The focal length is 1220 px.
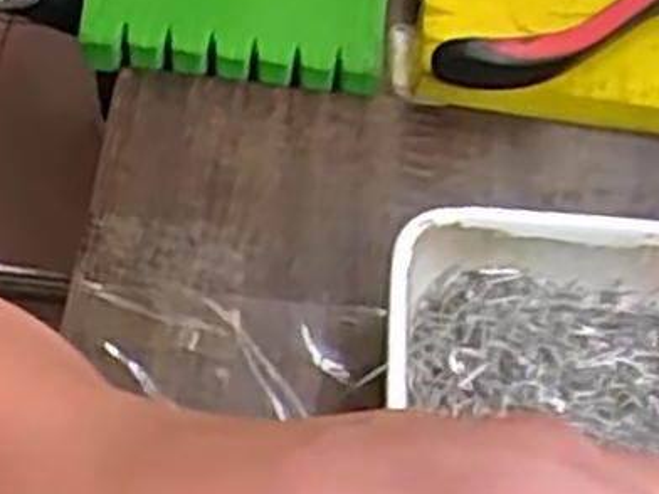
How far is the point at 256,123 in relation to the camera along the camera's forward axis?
0.322 meters

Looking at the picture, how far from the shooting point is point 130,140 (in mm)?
321

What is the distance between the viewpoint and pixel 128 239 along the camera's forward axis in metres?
0.301

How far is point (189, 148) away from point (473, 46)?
0.255 ft

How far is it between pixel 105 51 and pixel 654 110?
146 millimetres

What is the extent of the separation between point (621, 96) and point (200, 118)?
11.2 centimetres

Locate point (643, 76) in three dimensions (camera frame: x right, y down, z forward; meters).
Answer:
(0.085, -0.046, 0.329)

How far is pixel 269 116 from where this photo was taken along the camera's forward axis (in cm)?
32.4

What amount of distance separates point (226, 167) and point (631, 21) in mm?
116

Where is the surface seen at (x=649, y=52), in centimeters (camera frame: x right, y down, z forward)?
(8.8, -5.3, 33.3)

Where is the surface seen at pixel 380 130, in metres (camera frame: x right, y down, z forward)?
(0.014, -0.031, 0.324)

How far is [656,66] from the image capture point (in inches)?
13.03

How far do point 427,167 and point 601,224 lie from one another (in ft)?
0.189

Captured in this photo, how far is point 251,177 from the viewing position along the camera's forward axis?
0.315 metres

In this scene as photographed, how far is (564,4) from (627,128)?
0.125 ft

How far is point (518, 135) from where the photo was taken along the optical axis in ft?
1.079

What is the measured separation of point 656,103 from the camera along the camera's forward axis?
32.5 centimetres

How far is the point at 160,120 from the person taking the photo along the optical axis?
32.5 cm
